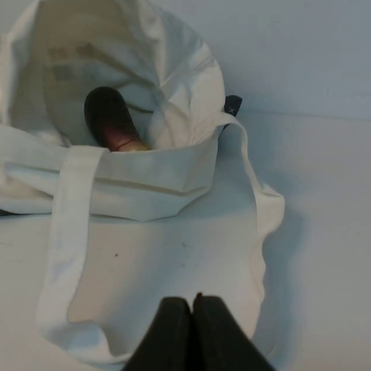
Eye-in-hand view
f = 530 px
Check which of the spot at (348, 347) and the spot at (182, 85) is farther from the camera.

The spot at (182, 85).

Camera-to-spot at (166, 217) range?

Approx. 39.5 cm.

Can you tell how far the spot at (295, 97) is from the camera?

Approx. 54.6 cm.

